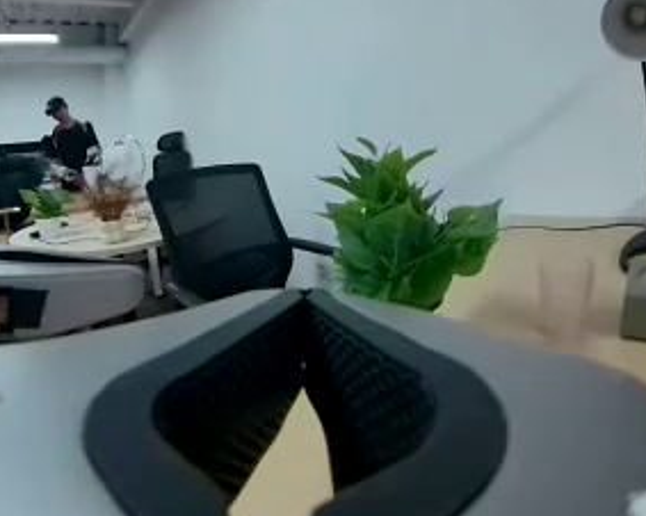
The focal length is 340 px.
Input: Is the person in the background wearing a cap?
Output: Yes, a dark cap.
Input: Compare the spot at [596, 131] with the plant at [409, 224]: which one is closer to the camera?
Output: the plant at [409, 224]
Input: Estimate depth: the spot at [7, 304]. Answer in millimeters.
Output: 121 mm
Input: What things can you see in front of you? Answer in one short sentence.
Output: I can see green plants, a reddish-brown plant, a black mesh office chair, tables, a clear cup and a person in a black cap.
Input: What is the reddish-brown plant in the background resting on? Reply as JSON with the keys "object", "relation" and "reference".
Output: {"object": "reddish-brown plant", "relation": "on", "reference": "white table"}
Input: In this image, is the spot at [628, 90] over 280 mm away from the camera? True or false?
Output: true
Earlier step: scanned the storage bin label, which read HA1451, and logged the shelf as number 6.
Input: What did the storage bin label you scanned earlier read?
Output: It read HA1451.
